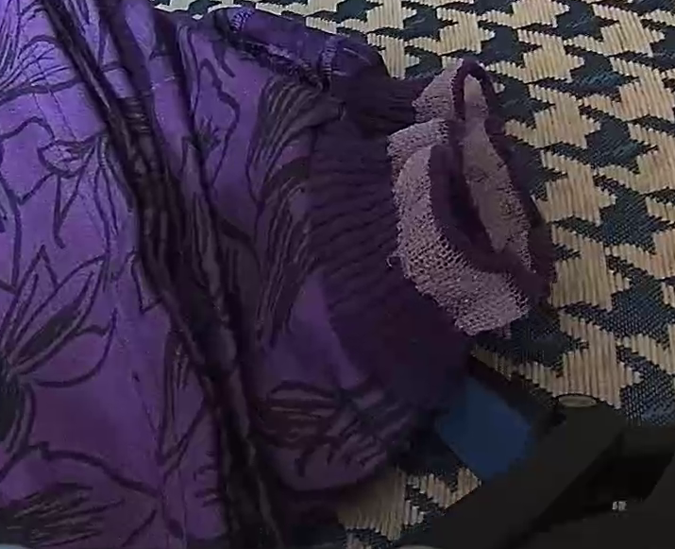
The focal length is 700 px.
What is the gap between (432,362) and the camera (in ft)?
0.44

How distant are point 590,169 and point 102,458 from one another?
0.459 ft

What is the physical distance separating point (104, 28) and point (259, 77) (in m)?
0.06

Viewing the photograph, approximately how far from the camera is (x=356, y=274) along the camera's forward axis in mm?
143

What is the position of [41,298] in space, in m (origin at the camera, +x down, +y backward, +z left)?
(0.008, -0.197, 0.088)

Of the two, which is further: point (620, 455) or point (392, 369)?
point (392, 369)

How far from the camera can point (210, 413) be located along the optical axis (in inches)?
6.03

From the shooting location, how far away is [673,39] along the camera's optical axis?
0.551 ft

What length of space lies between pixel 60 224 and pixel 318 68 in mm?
92

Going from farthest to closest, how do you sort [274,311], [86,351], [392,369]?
1. [86,351]
2. [274,311]
3. [392,369]

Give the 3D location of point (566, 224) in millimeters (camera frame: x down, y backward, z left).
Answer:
(-11, -163, -55)

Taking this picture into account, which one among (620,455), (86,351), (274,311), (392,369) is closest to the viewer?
(620,455)

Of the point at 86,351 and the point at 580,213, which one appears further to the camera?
the point at 86,351

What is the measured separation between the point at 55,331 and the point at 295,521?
0.09m

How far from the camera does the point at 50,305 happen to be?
19.5 cm

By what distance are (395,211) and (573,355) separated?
0.168ft

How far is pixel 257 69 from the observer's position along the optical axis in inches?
7.26

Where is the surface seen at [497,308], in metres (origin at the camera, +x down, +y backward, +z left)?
(0.007, -0.128, -0.030)

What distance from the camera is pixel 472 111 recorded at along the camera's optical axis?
159mm

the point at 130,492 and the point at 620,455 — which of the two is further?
the point at 130,492

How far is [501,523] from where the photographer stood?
0.07m

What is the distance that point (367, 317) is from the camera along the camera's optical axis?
0.14 metres

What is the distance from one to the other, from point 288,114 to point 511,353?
78mm
